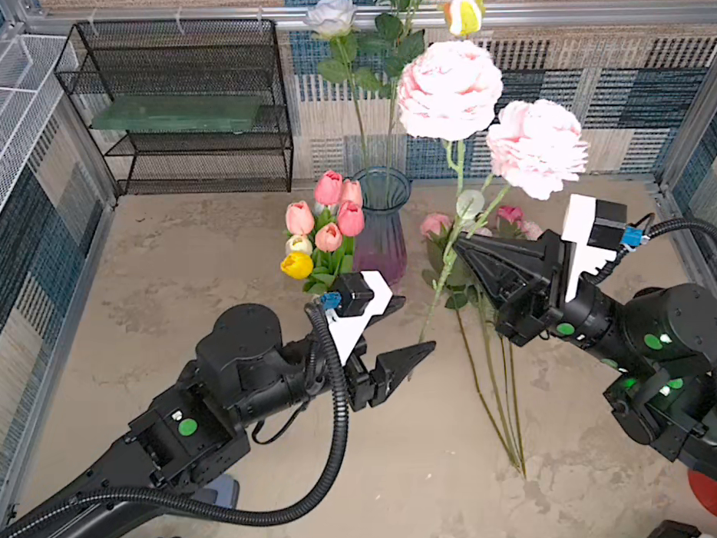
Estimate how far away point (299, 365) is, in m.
0.55
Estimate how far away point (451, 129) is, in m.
0.42
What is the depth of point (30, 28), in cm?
94.3
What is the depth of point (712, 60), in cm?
105.8
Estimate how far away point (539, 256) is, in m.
0.53
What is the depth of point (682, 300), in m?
0.47
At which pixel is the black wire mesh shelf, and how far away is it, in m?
(169, 104), 1.077 m
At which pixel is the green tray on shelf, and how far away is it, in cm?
(149, 112), 99.4 cm
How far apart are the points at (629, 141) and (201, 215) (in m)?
0.90
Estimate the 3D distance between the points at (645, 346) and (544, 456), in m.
0.45
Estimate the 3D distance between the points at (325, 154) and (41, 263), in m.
0.57
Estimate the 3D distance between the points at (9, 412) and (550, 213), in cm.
103.3
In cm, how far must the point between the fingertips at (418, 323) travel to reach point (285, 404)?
16.4
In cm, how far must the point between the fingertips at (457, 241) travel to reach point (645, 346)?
18.2
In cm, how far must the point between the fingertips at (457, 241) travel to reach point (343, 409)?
21.6
